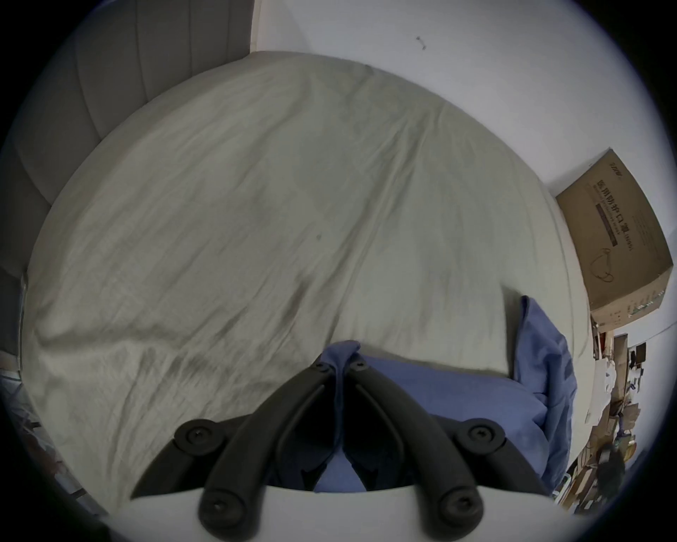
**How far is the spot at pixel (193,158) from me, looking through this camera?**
15 cm

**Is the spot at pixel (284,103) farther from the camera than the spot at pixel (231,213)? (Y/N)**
Y

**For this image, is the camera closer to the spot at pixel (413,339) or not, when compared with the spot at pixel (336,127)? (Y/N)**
Y

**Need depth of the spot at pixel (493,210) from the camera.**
23 cm

